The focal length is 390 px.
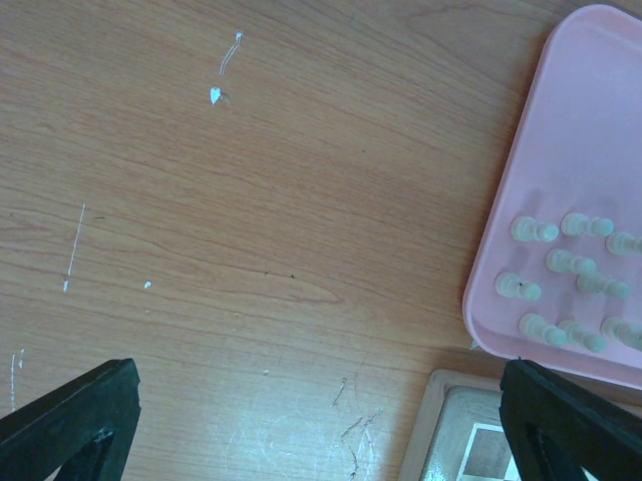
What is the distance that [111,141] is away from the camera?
0.648ft

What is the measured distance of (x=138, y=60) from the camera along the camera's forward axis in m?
0.195

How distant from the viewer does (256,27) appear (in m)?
0.204

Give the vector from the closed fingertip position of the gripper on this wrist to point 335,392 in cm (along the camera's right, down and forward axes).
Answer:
(1.1, 5.7, 14.5)

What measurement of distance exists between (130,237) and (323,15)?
15.7 centimetres

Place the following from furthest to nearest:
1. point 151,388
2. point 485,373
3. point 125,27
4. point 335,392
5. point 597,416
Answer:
point 485,373 → point 335,392 → point 151,388 → point 125,27 → point 597,416

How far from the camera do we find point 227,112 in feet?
0.679

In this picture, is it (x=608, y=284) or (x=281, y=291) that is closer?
(x=281, y=291)

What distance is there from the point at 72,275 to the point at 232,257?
0.082 m

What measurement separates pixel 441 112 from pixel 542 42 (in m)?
0.080

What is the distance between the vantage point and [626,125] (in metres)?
0.255

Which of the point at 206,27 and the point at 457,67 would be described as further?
the point at 457,67

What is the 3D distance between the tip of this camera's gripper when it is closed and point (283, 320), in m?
0.134

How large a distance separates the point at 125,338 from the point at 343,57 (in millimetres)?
194

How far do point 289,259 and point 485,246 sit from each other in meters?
0.119

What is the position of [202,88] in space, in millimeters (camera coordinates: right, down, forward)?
(-60, -80, 203)

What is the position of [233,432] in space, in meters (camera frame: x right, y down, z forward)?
(-0.049, 0.112, 0.230)

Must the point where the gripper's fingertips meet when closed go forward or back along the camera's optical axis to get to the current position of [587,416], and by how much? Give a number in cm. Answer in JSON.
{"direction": "back", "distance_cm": 3.0}

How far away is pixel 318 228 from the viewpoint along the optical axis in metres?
0.225

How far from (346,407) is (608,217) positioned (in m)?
0.215

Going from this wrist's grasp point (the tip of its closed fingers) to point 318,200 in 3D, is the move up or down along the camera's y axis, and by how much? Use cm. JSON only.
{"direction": "up", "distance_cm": 5.8}

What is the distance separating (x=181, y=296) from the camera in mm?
214

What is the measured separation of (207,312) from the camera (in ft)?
0.715

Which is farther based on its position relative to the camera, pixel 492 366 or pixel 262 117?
pixel 492 366

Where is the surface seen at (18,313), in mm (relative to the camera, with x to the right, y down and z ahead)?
(-153, 36, 199)

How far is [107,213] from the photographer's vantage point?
0.201m

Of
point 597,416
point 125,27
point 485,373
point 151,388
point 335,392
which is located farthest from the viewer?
point 485,373
